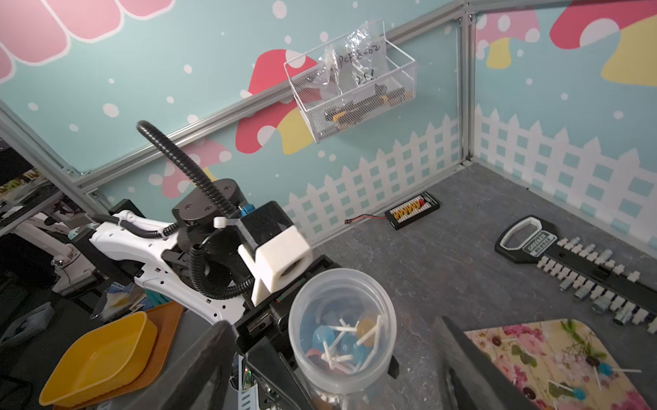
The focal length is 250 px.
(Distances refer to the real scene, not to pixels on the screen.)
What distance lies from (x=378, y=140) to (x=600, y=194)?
1.698 ft

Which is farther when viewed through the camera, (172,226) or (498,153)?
(498,153)

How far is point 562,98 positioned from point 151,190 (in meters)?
0.978

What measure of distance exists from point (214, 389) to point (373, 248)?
2.077 feet

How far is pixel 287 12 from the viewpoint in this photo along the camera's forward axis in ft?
1.755

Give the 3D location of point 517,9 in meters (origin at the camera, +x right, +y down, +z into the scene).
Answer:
(0.418, -0.404, 0.537)

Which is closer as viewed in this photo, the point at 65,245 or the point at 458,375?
the point at 458,375

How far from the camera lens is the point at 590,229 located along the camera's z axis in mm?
533

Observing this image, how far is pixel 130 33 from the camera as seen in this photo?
0.479 meters

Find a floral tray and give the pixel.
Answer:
(491, 341)

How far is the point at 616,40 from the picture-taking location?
1.367 ft

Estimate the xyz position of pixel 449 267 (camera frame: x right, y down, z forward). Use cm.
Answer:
(28.1, 13.5, 58.0)

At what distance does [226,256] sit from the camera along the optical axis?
0.793 feet

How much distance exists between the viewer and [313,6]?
0.542m

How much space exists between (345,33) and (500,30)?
37.6 centimetres

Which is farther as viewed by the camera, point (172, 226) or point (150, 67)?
point (150, 67)

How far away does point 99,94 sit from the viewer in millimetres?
510

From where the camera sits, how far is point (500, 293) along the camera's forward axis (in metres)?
0.504
